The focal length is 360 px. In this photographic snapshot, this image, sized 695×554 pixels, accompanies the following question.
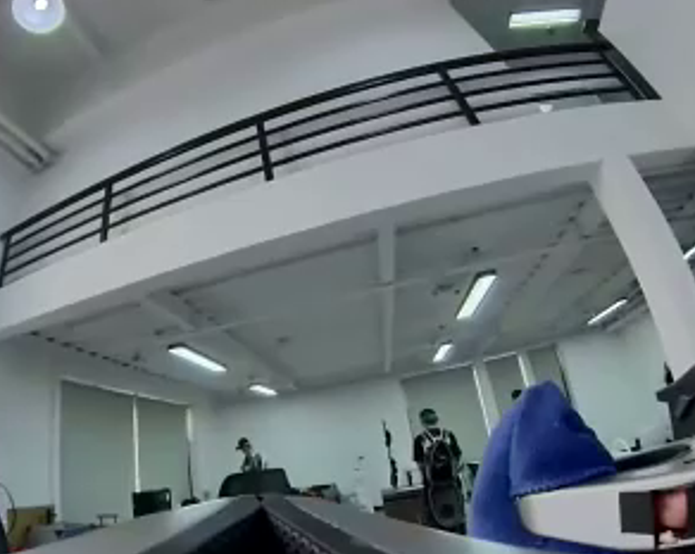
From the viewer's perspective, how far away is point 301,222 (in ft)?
7.642

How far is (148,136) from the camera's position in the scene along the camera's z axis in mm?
3265

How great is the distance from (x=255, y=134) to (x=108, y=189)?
5.081 ft

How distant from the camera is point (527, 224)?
3.495 metres

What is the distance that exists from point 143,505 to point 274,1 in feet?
22.618

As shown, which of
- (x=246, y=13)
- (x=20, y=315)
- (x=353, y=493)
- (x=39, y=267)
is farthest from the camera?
(x=353, y=493)

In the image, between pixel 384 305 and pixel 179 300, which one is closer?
pixel 179 300

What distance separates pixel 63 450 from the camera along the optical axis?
3.212 metres

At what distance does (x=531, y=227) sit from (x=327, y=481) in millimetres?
5765

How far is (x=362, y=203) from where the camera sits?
2.333 meters

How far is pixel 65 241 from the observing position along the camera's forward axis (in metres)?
2.846

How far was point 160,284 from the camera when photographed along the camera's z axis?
2437 mm

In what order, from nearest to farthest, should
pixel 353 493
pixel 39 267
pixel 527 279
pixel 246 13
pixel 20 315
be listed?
1. pixel 20 315
2. pixel 39 267
3. pixel 246 13
4. pixel 527 279
5. pixel 353 493

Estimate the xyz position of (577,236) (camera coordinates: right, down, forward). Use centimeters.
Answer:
(245.8, -45.9, 371.9)

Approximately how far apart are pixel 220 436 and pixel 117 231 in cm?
571.7

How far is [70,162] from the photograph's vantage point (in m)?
3.364

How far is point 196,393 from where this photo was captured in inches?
262.59

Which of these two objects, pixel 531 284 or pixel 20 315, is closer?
pixel 20 315

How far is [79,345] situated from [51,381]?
2.016 feet

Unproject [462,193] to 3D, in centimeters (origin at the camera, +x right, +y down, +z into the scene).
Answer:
(75.0, -53.6, 234.8)

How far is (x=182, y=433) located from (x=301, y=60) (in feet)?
21.148

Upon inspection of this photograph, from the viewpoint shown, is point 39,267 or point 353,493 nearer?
point 39,267

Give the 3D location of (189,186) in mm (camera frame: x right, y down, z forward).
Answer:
(-1324, -811, 2846)
